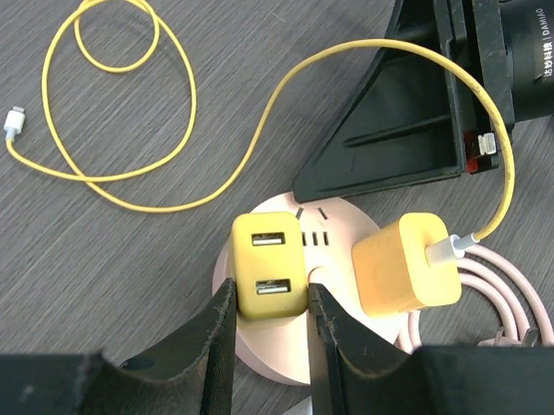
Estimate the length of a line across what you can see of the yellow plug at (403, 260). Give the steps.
Physical size ~ 3.9 cm
Edges: (397, 222), (413, 309)
Size in the image = sqrt((413 - 397)**2 + (309 - 222)**2) = 88 px
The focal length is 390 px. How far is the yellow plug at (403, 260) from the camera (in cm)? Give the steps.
Depth = focal length * physical size / size in the image = 390 * 3.9 / 88 = 17.3 cm
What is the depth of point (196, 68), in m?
0.274
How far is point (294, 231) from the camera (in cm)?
14.1
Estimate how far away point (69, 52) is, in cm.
26.6
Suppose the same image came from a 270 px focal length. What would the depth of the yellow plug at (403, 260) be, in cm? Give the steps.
Depth = focal length * physical size / size in the image = 270 * 3.9 / 88 = 12.0 cm
